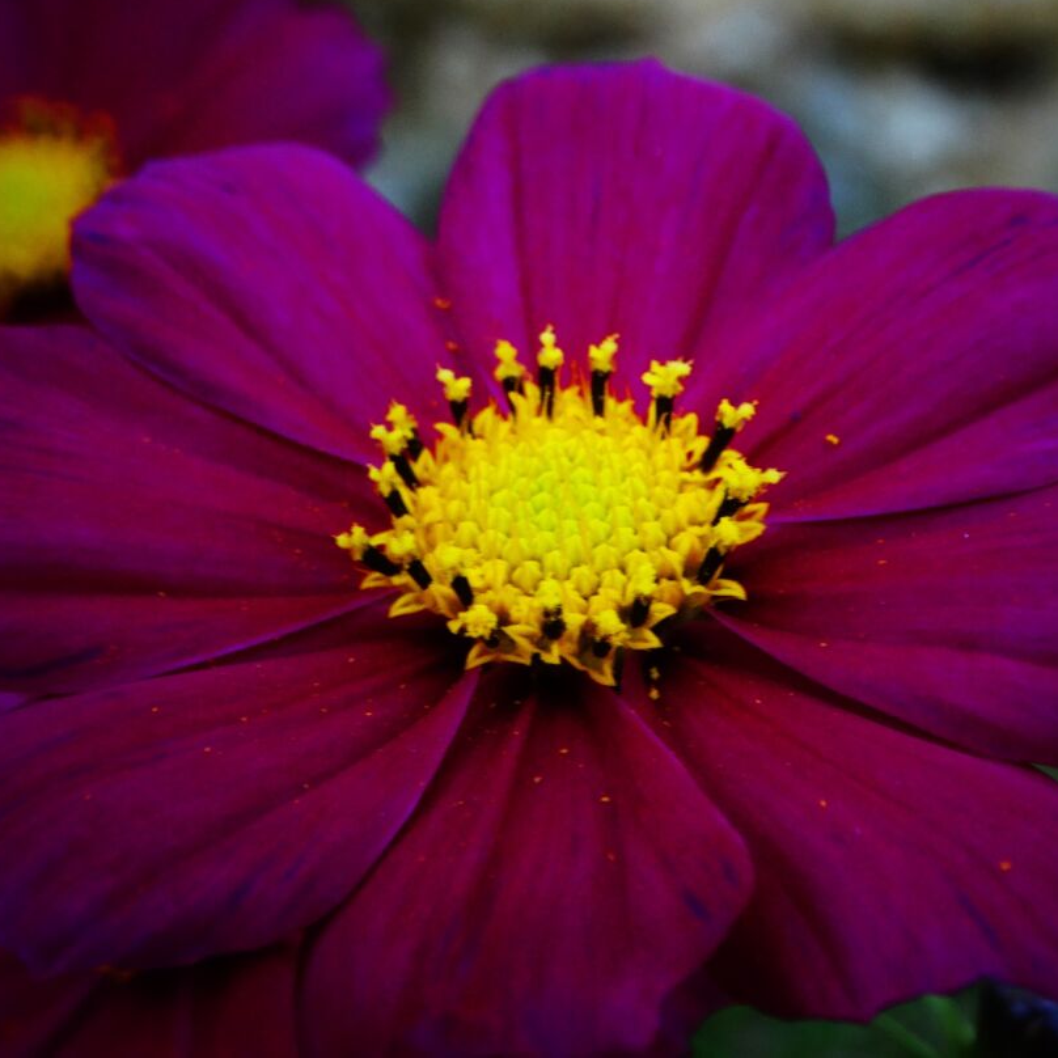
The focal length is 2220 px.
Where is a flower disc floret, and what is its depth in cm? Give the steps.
Location: (559, 512)
Edges: (337, 537), (777, 478)
Size in pixels = sqrt((777 - 337)**2 + (537 - 478)**2) = 444 px
Physical size ~ 1.9 cm
Depth = focal length * physical size / size in pixels = 2220 * 1.9 / 444 = 9.5 cm
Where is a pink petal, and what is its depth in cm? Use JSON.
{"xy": [1053, 621], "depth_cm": 8.5}
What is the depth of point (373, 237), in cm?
10.3
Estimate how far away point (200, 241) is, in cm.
9.8
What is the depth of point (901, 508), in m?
0.093
